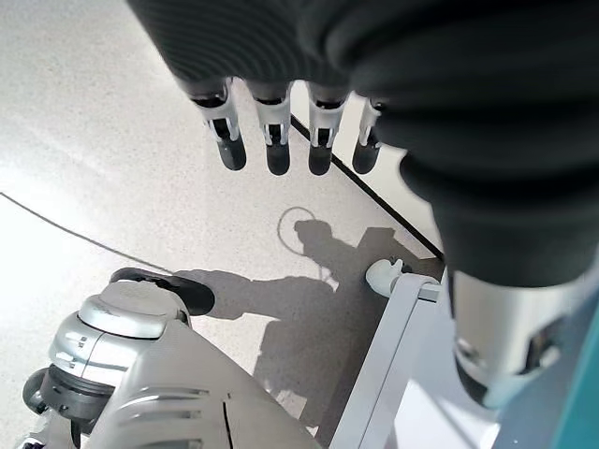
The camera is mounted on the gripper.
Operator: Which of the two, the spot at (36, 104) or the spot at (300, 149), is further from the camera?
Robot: My answer is the spot at (300, 149).
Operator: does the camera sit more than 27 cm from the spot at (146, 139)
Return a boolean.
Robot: True
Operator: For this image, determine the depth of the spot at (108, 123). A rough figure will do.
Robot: Estimated at 59 cm.
